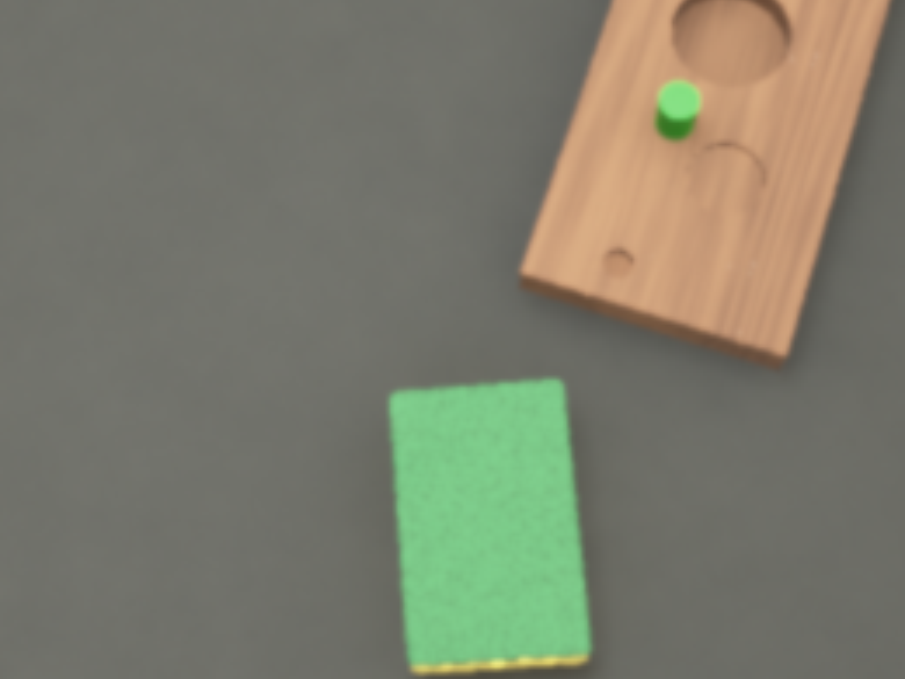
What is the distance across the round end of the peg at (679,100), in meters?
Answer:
~0.018 meters
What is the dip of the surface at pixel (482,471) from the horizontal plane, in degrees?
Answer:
~0 deg
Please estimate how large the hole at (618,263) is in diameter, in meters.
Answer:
~0.013 meters
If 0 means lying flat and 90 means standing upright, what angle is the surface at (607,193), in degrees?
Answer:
~0 deg
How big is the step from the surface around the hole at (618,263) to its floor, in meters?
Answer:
~0.005 meters
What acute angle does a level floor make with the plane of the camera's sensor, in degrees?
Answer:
~16 deg
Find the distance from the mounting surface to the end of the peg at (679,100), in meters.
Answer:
~0.025 meters
